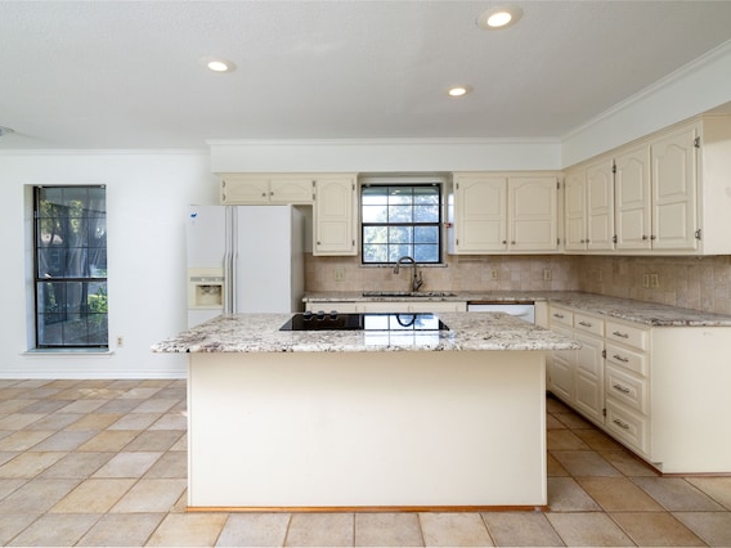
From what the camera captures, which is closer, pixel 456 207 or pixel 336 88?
pixel 336 88

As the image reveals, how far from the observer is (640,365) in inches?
94.4

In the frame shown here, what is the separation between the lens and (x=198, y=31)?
6.34 feet

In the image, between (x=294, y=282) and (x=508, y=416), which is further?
(x=294, y=282)

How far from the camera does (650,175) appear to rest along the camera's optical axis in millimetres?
2747

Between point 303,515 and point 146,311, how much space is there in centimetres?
311

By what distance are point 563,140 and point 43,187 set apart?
5377 millimetres

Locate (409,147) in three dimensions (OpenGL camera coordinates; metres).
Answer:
(0.42, 1.22, -3.79)

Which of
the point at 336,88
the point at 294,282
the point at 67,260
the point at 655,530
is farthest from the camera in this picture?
the point at 67,260

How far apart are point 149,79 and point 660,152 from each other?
335cm

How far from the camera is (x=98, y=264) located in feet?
13.7

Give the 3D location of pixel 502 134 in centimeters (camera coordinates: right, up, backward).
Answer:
(126, 128, -365)

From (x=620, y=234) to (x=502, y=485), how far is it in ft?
7.09

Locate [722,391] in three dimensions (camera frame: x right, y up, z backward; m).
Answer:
(2.02, -0.67, -2.28)

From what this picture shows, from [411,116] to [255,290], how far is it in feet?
6.31

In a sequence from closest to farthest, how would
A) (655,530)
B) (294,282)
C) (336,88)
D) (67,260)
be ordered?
(655,530) → (336,88) → (294,282) → (67,260)

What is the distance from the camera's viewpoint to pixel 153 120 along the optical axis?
125 inches

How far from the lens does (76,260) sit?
165 inches

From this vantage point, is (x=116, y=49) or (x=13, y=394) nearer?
(x=116, y=49)

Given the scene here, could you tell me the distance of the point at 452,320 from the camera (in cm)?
227

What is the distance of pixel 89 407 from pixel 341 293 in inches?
96.8

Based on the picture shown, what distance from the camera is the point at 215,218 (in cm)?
337

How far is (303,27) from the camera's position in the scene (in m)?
1.92
